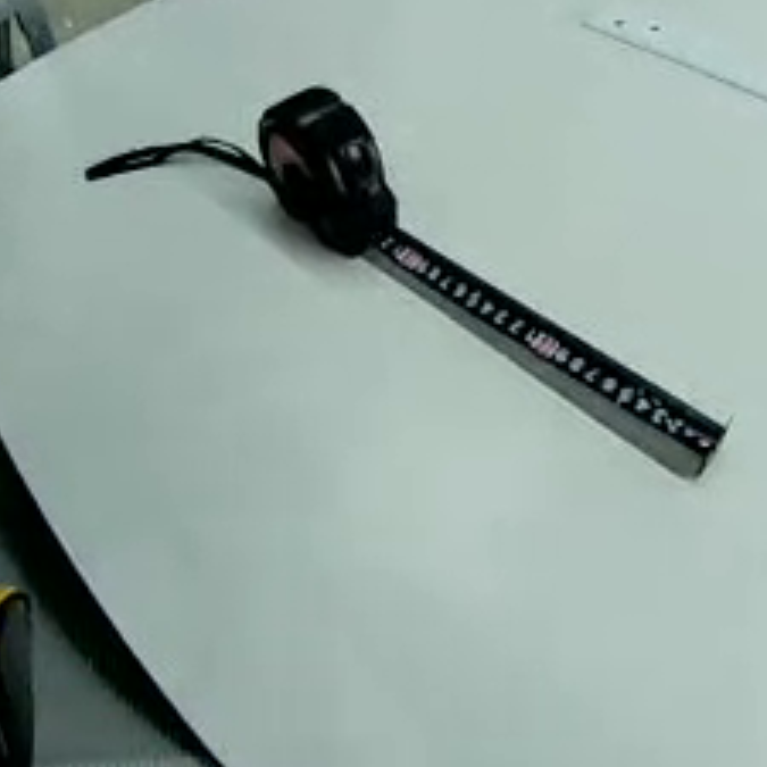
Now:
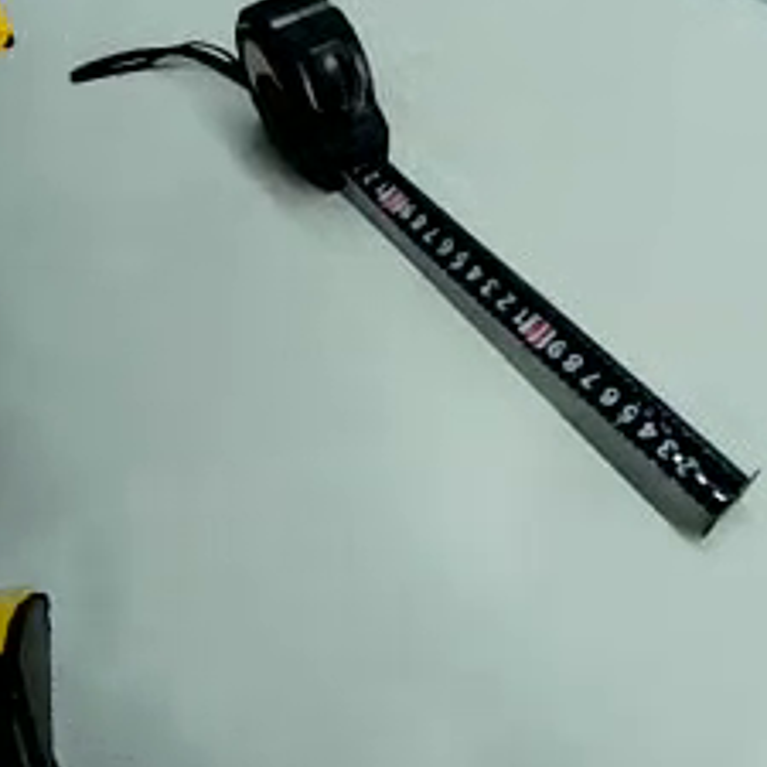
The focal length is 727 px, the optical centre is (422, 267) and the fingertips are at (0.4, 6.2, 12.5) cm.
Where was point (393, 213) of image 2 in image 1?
[411, 268]
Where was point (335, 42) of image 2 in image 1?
[360, 136]
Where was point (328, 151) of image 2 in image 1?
[349, 224]
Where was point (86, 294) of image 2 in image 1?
[151, 358]
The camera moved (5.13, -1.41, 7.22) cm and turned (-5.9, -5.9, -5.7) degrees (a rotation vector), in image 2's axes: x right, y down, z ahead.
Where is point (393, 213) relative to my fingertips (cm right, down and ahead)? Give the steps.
Match in image 1: (411, 268)
Lens distortion: small
With the camera's turn undone = (411, 268) rotated by (5.9, 5.9, 5.7) degrees = (490, 195)
Parallax in x = 490 - 393 = 97 px
Pixels from centre = 490 - 422 = 68 px
Depth = (focal length * move right - pixels from centre * move ahead) / parallax = (727 * 5.13 - 68 * 7.22) / 97 = (3729.51 - 490.96) / 97 = 3238.55 / 97 = 33.4 cm
Right of the camera = (x - centre x) * depth / focal length = (393 - 422) * 33.4 / 727 = -1.3 cm
Down from the camera = (y - centre y) * depth / focal length = (213 - 267) * 33.4 / 727 = -2.5 cm
From the fingertips = (right, down, depth) - fingertips = (-1.3, -2.5, 33.4) - (0.4, 6.2, 12.5) = (-1.7, -8.7, 20.9) cm
Between the fingers? no
